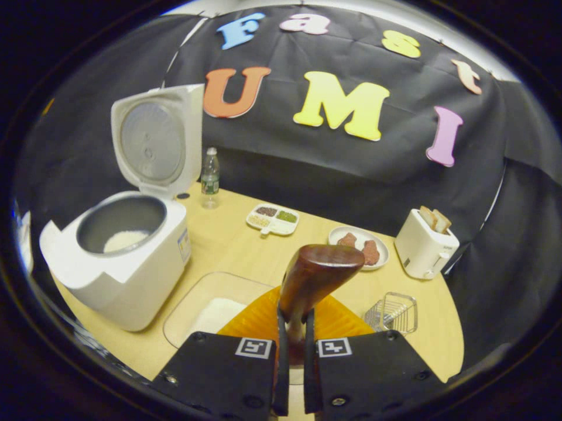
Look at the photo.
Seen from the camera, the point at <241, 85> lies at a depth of 64 cm.
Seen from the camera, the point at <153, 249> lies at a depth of 21 cm.
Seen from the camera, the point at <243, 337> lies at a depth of 7 cm.
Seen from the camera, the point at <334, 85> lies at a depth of 59 cm.
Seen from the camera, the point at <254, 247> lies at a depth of 48 cm.
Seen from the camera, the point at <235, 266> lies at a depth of 40 cm.
